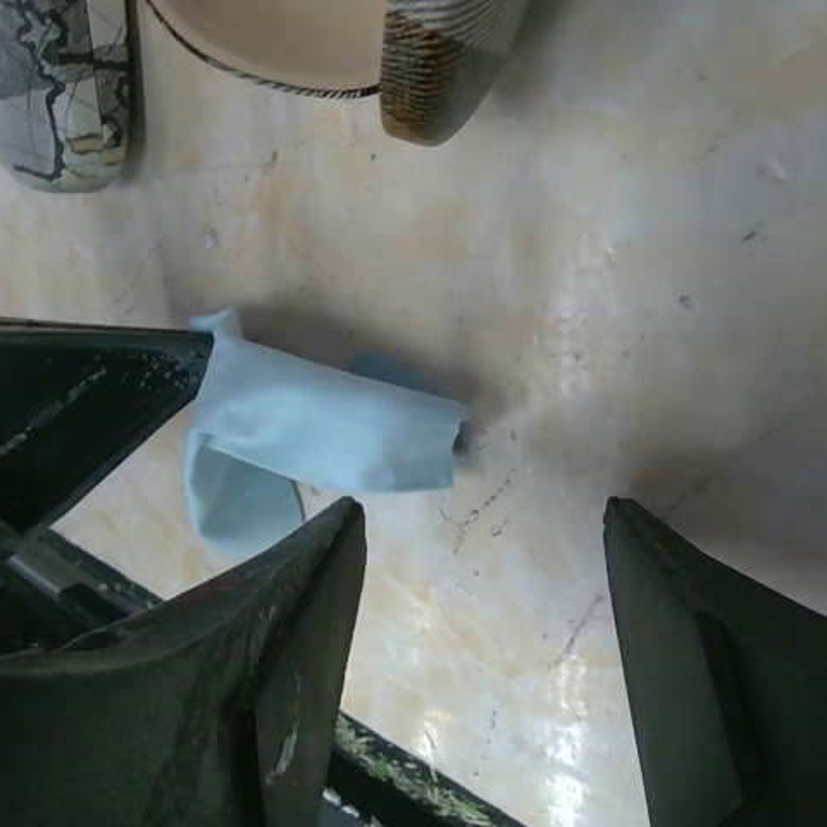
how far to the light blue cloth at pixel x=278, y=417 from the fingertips ~6.8cm
